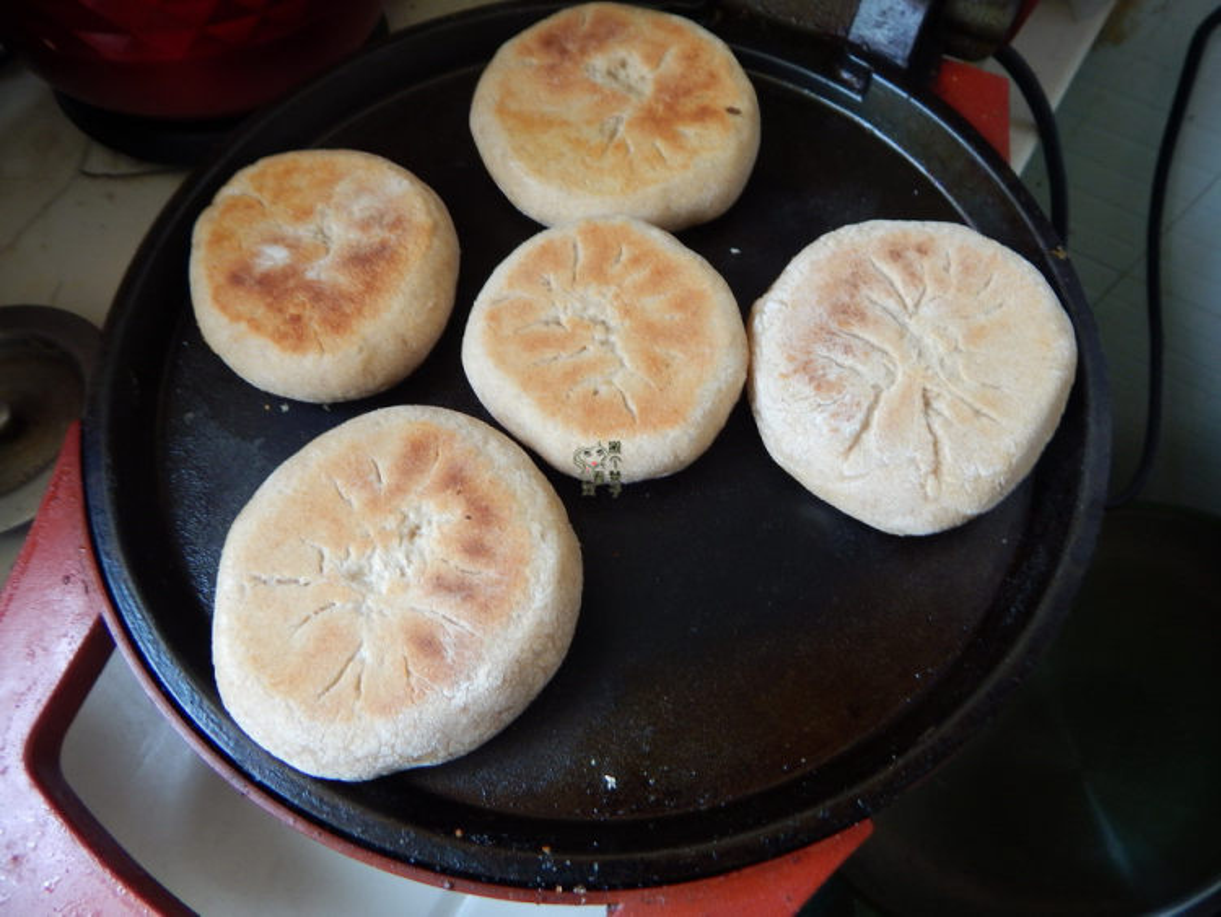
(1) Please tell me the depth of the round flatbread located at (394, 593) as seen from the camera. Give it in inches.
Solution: Approx. 15.5 in
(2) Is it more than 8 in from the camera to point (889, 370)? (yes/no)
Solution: Yes
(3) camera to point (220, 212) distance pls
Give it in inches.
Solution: Approx. 17.4 in
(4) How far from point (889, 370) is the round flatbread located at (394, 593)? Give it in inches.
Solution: Approx. 6.2 in
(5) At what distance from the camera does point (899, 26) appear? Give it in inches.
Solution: Approx. 17.8 in
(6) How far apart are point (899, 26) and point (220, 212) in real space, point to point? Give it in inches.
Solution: Approx. 8.7 in
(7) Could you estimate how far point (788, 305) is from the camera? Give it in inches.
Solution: Approx. 16.9 in
